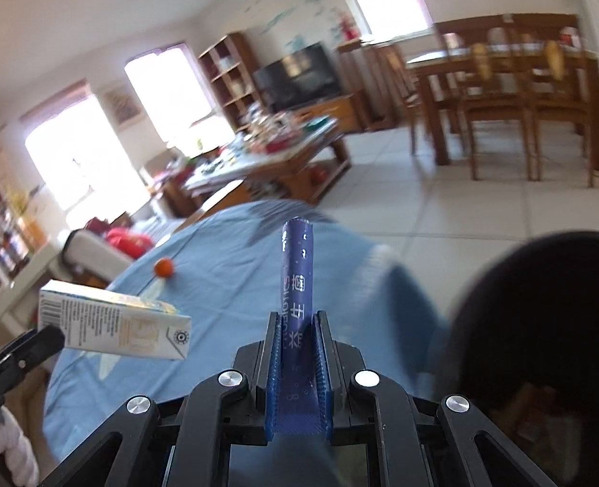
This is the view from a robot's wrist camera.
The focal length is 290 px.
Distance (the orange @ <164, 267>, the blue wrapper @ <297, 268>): 43.7 cm
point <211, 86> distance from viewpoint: 411.8 cm
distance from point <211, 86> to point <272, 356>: 497.3 cm
